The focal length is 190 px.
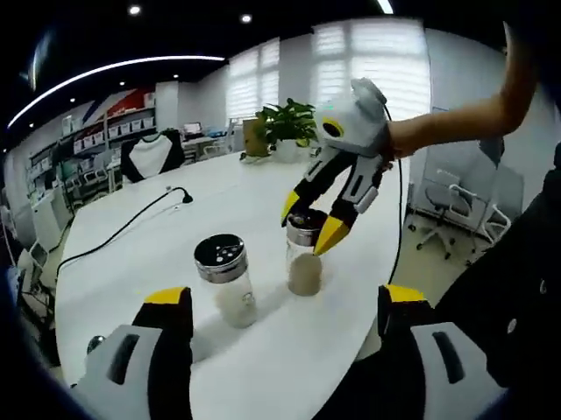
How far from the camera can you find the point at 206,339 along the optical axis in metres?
0.181

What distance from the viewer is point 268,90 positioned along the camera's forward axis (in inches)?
111.42

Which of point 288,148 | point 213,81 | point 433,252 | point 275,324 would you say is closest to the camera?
point 275,324

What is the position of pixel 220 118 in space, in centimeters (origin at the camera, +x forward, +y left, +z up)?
(391.2, 161.5, 219.9)

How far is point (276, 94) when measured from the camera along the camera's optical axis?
2.775 metres

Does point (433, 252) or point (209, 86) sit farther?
point (209, 86)

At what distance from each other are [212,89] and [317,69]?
118.43 inches

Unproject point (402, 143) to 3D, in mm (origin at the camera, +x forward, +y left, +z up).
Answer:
(200, -155, 87)

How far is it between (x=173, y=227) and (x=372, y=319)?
1.576ft

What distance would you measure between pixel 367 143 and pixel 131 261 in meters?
0.482

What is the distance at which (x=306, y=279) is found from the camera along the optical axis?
0.240 metres

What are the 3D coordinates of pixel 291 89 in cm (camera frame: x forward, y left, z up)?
(256.3, -7.6, 194.3)

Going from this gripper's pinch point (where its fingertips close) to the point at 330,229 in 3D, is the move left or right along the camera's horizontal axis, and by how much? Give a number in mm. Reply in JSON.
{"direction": "right", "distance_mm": 48}

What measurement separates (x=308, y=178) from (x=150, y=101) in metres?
5.167

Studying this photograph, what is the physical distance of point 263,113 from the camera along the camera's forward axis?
0.963 m

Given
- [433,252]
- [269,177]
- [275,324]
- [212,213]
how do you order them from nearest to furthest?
[275,324], [212,213], [269,177], [433,252]

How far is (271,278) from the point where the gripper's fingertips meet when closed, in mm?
180

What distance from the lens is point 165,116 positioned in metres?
3.524

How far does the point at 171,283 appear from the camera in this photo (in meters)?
0.261

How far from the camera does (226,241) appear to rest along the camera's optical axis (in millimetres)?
183

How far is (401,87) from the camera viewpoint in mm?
1567

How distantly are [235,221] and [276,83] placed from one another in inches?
123.36

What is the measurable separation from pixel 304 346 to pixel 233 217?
14.23 inches

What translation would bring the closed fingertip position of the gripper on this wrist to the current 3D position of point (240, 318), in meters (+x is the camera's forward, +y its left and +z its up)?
(0.071, 0.055, -0.087)

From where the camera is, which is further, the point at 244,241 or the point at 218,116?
the point at 218,116

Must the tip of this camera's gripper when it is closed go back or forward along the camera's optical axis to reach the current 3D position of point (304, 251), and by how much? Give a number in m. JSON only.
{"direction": "forward", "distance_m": 0.093}
